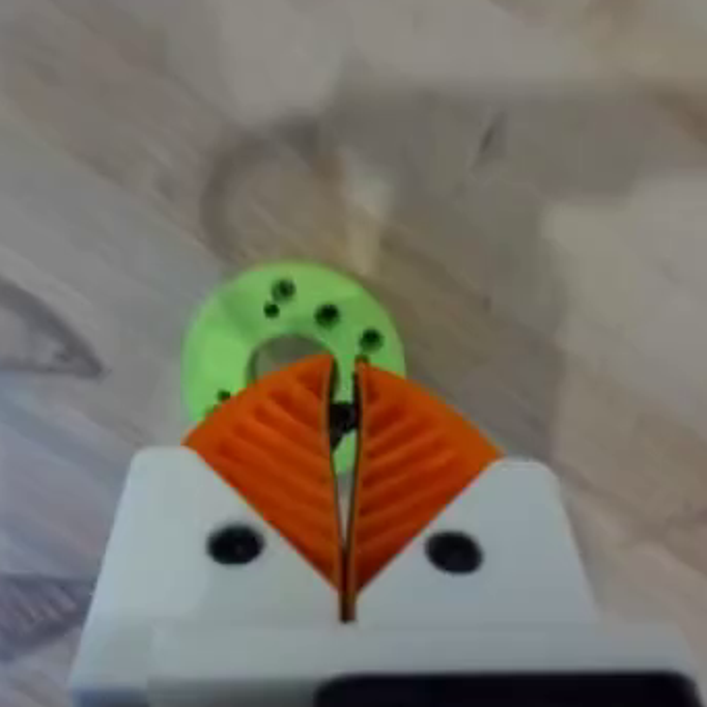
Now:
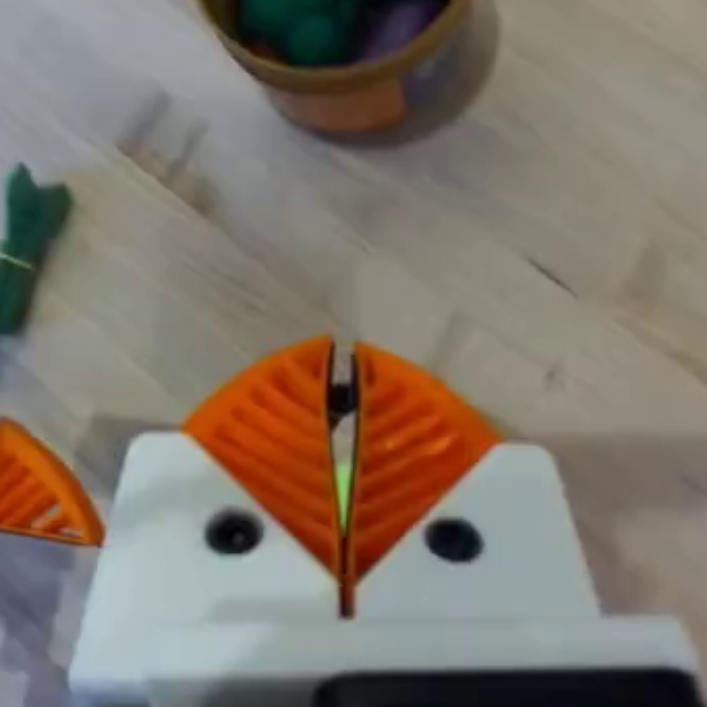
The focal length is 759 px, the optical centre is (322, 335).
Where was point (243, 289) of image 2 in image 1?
[32, 48]
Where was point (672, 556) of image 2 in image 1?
[638, 359]
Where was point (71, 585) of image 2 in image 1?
out of view
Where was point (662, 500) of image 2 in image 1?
[629, 294]
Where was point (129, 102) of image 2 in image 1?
out of view
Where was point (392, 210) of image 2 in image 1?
out of view
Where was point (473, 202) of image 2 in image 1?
out of view
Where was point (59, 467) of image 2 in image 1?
out of view
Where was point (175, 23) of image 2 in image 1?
out of view
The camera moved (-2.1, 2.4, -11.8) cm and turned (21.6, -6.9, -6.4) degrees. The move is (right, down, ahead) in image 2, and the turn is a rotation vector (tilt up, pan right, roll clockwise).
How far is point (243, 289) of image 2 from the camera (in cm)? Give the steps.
Match in image 1: (32, 48)
Lens distortion: small
Without the rotation = (32, 48) rotated by (-21.6, 6.9, 6.4) degrees = (164, 329)
Disparity in x = 164 - 243 = -79 px
Pixels from centre = 164 - 322 = -158 px
Depth = (focal length * move right - pixels from centre * move ahead) / disparity = (759 * (-2.1) - (-158) * (-11.8)) / (-79) = (-1593.9 - 1864.4) / (-79) = -3458.3 / (-79) = 43.8 cm
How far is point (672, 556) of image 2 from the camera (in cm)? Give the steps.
Match in image 1: (638, 359)
Lens distortion: small
Without the rotation = (638, 359) rotated by (-21.6, 6.9, 6.4) degrees = (769, 724)
Disparity in y = 724 - 556 = 168 px
Pixels from centre = 724 - 335 = 389 px
Depth = (focal length * move down - pixels from centre * move ahead) / disparity = (759 * 2.4 - 389 * (-11.8)) / 168 = (1821.6 - (-4590.2)) / 168 = 6411.8 / 168 = 38.2 cm
